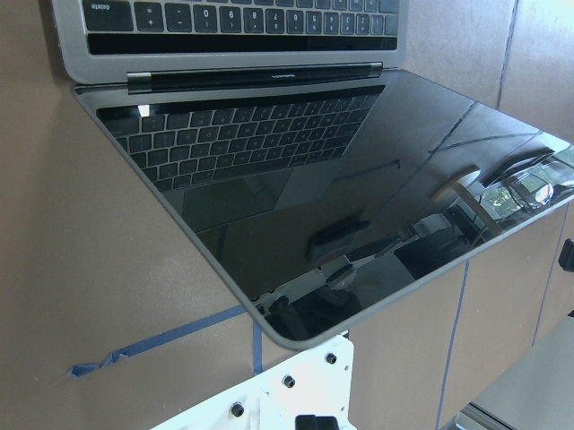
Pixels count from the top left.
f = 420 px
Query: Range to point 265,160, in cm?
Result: Approximately 22.6 cm.
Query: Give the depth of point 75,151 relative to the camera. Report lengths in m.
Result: It's 0.253 m away.
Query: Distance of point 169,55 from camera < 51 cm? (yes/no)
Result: Yes
